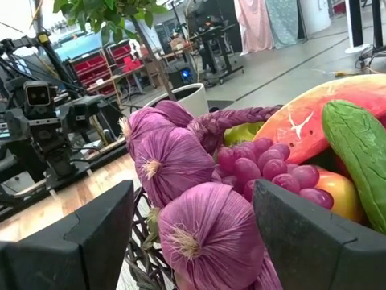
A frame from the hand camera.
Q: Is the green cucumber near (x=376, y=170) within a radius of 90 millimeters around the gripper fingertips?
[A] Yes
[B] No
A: [B]
